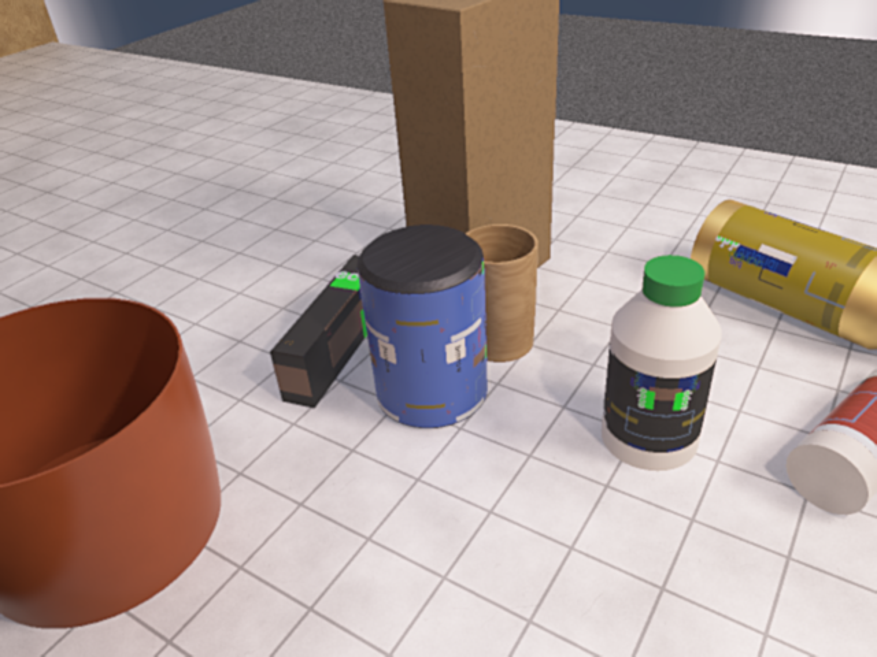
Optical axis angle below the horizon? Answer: 36 deg
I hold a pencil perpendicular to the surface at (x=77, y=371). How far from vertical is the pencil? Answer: 88 deg
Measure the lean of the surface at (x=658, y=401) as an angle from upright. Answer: 0 deg
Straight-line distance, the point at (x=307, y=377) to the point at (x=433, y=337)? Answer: 10.0 centimeters
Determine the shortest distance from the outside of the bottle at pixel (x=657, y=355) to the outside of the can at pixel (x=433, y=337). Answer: 7.5 centimeters
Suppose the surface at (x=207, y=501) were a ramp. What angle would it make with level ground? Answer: 84 deg
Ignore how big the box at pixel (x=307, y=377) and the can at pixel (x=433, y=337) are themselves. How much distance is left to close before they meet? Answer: 3.3 centimeters
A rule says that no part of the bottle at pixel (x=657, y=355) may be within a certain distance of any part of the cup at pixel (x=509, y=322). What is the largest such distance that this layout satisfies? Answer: 7.7 centimeters
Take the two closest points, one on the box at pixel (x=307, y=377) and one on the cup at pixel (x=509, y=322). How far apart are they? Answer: 7.1 centimeters
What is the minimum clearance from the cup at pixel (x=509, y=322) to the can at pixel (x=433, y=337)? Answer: 1.0 centimeters
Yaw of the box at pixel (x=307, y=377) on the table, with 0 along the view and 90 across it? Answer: 23 deg
